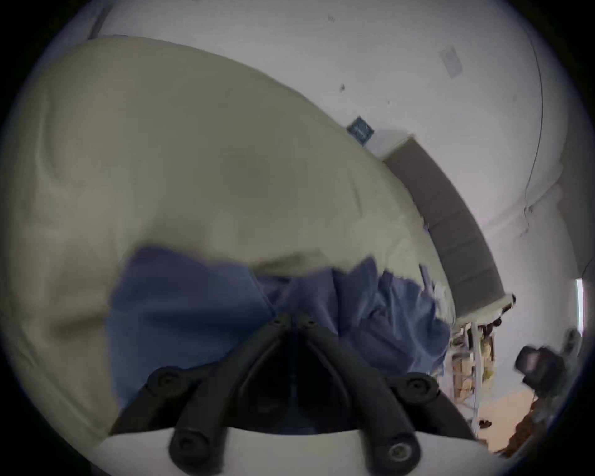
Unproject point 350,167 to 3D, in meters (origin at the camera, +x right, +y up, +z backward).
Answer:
(0.142, 0.189, -0.436)

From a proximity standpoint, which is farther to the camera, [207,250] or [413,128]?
[413,128]

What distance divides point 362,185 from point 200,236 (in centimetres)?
40.9

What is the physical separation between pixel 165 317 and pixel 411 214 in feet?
2.812

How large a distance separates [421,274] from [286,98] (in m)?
0.721

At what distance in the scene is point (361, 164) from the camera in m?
0.544

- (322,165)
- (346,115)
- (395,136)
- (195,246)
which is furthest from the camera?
(395,136)

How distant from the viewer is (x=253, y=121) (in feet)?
0.813

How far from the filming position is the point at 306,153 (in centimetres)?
30.4

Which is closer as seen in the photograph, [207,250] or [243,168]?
[207,250]

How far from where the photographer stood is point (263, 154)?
218 mm

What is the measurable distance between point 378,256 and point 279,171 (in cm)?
22.2

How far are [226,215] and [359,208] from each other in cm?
26.9

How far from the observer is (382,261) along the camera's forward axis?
297mm

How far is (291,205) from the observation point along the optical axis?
0.672ft

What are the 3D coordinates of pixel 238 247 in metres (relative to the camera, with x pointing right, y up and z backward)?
(-0.047, -0.008, -0.137)

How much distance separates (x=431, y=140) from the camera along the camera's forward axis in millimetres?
1000

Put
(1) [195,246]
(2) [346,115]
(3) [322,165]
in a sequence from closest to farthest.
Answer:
(1) [195,246] < (3) [322,165] < (2) [346,115]

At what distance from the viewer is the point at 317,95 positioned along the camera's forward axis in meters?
0.759

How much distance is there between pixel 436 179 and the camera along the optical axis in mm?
757

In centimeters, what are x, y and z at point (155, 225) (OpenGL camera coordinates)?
(-10.1, 0.9, -9.9)

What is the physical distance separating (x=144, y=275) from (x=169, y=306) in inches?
0.97
